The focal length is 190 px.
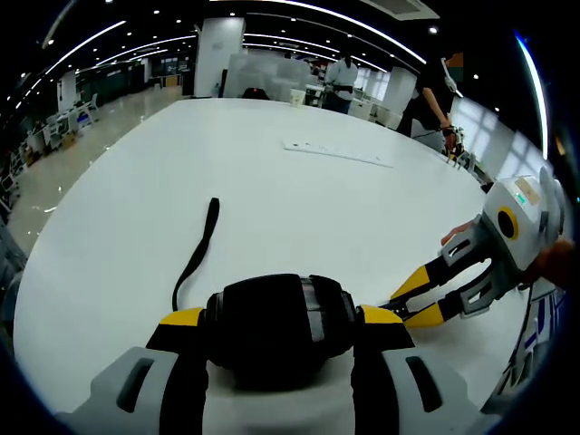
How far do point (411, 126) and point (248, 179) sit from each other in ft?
4.412

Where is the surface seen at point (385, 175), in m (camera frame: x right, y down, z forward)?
(0.242, -0.111, 0.410)

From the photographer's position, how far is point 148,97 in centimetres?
303.7

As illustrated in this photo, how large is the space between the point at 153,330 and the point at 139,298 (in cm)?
3.6

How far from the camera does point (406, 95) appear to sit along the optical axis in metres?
3.842

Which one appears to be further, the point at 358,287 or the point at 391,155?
the point at 391,155

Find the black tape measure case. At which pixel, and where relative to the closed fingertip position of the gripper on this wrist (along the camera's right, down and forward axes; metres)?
[276,322], offset (-0.007, -0.017, -0.044)

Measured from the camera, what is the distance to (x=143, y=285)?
5.61 inches

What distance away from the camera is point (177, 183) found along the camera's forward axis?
25.6cm

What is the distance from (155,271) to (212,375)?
114 mm

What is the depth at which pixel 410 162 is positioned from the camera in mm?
565

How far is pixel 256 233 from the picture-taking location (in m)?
0.217

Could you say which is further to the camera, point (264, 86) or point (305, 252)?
point (264, 86)

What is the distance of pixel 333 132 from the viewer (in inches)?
22.32

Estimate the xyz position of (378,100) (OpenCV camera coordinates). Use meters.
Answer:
(2.870, -3.737, 4.541)

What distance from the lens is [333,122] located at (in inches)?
27.11

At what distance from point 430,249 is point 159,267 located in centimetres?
38.1

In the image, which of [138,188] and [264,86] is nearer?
[138,188]
